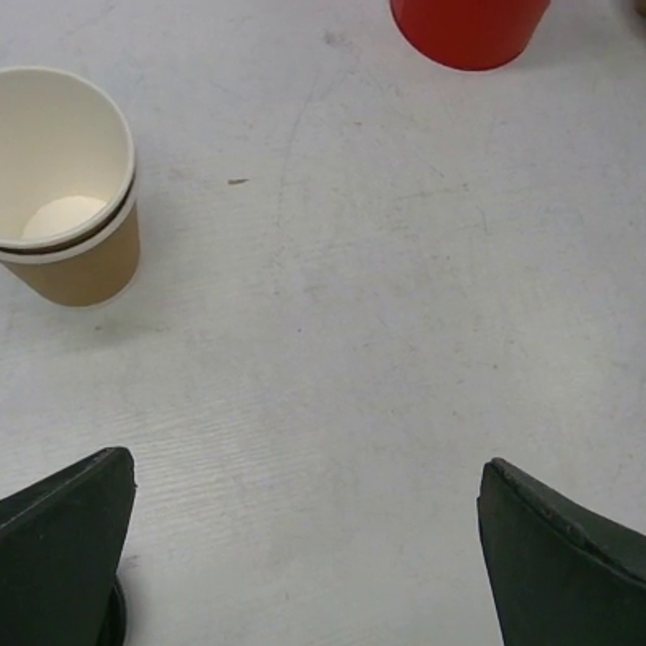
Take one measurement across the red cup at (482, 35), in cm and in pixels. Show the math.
True span ≈ 8.3 cm
Endpoints: (406, 35), (530, 35)
Span in pixels = 530 − 406 = 124 px
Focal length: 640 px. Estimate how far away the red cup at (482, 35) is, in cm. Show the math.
Distance = focal length × true span ÷ span in pixels = 640 × 8.3 ÷ 124 = 42.8 cm
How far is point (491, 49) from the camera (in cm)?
41.9
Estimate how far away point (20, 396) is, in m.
0.34
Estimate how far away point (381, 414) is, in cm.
36.7
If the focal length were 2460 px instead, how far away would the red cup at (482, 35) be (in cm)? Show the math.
Distance = focal length × true span ÷ span in pixels = 2460 × 8.3 ÷ 124 = 164.7 cm
